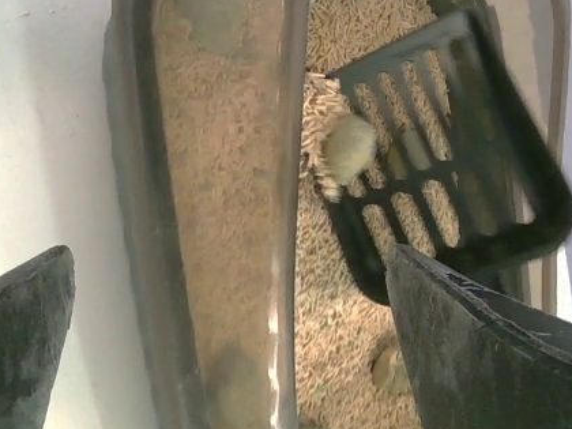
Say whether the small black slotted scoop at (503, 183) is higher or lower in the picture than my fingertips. The small black slotted scoop at (503, 183) is higher in the picture.
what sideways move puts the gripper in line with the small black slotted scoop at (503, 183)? Roughly 12.6 cm to the right.
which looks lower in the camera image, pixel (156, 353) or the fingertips Pixel (156, 353) is lower in the camera image.
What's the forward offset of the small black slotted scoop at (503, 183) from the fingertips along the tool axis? I'd say 7.8 cm.
